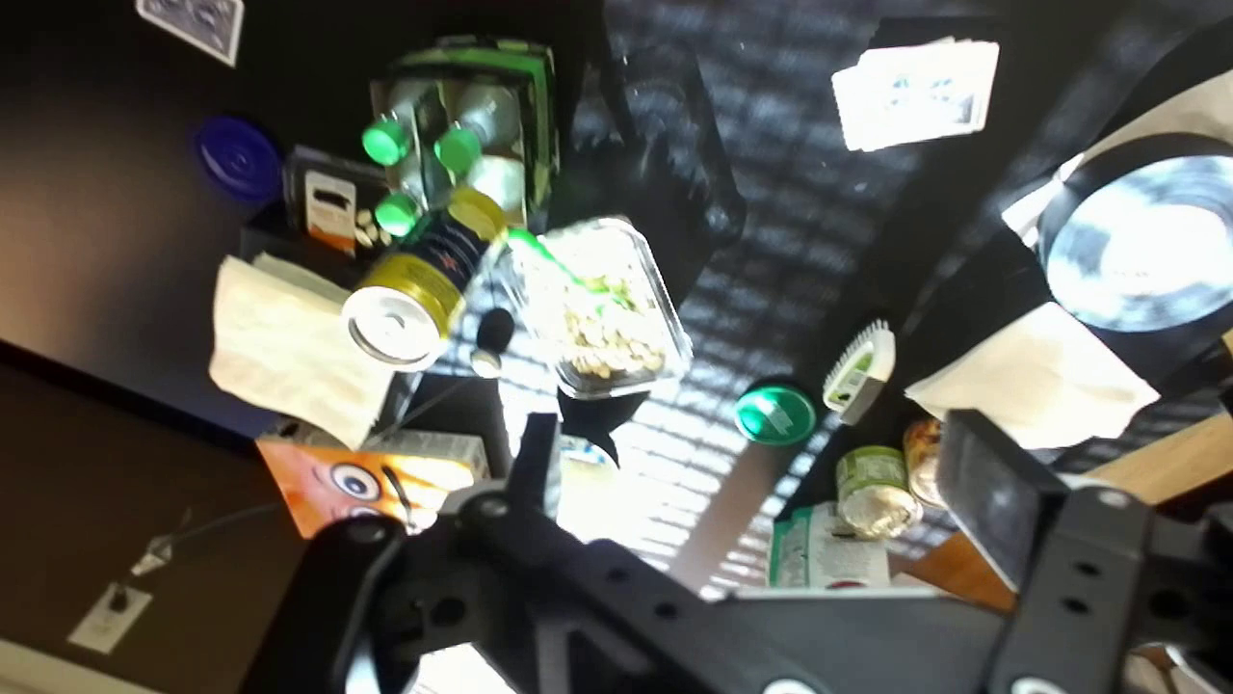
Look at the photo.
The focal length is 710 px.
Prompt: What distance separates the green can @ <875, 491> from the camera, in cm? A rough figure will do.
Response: 76 cm.

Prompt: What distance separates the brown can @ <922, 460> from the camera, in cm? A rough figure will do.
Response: 74 cm.

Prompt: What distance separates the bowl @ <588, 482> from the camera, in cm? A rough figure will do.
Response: 85 cm.

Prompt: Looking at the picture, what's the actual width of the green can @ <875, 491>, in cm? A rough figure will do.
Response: 8 cm.

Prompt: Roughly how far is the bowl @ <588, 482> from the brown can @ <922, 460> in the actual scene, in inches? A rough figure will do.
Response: 15 in.

